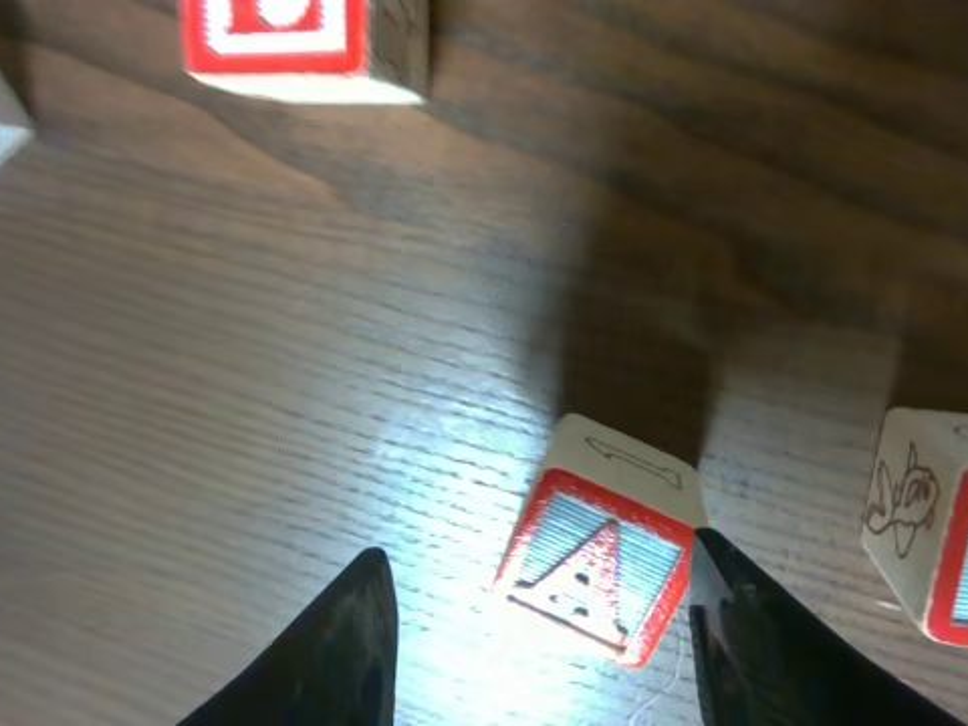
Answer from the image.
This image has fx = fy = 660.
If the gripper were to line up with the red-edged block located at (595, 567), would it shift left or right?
right
